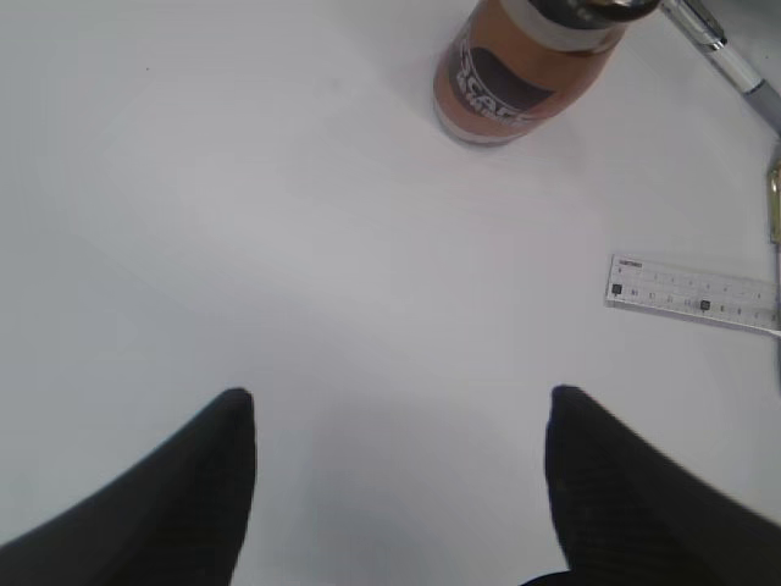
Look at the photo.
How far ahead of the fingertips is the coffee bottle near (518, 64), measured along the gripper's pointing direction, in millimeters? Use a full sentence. The forward offset of the coffee bottle near (518, 64) from the gripper's fingertips along the approach axis is 134mm.
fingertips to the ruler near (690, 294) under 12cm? no
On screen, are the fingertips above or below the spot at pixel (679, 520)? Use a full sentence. The fingertips appear above the spot at pixel (679, 520) in the image.
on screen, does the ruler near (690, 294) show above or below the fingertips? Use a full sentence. In the photo, the ruler near (690, 294) is above the fingertips.
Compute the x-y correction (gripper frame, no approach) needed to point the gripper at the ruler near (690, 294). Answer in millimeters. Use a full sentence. To line the gripper up with the ruler near (690, 294) in its own frame, it should move 161mm right and 58mm down.
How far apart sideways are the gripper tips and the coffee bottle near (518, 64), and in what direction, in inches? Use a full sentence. Measured left/right from the fingertips, the coffee bottle near (518, 64) sits 1.7in right.
